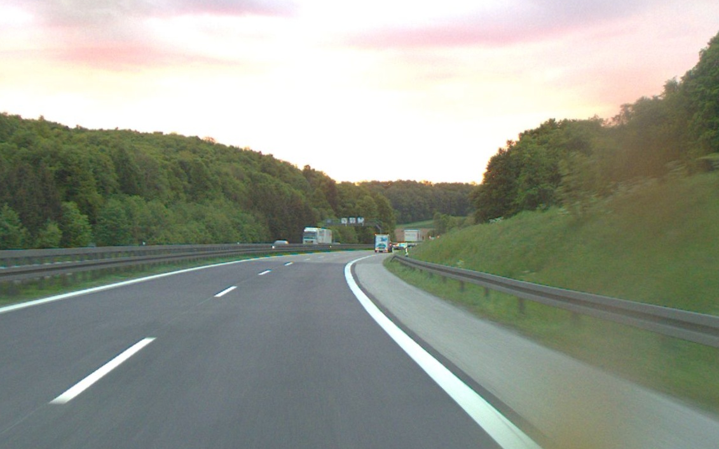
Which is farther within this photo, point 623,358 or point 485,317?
point 485,317

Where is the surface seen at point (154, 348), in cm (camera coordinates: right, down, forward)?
(-286, 166, 1420)

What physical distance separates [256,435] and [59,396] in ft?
9.13

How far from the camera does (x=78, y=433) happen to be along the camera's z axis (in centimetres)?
790

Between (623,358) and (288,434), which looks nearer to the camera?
(288,434)

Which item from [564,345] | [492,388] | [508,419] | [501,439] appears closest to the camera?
[501,439]

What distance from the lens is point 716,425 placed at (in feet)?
29.0

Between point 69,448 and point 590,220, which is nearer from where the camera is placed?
point 69,448

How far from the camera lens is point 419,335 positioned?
55.7 ft

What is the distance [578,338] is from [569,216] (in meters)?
21.9

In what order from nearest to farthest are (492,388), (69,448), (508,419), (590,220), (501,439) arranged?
(69,448)
(501,439)
(508,419)
(492,388)
(590,220)

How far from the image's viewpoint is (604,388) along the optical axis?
1102 cm

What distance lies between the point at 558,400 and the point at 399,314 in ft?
39.1

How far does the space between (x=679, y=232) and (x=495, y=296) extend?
17.3 feet

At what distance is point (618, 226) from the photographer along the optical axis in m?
31.0

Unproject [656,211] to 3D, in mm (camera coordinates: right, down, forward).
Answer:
(8466, -346, 29752)

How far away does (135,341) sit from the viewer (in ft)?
49.3

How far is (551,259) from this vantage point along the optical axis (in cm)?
3336

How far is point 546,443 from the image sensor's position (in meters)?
7.97

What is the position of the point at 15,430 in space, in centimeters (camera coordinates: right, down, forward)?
(-273, 157, 802)

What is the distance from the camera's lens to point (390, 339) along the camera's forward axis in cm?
1613

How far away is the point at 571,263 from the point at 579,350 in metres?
16.5

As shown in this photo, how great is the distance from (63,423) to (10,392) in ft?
6.50
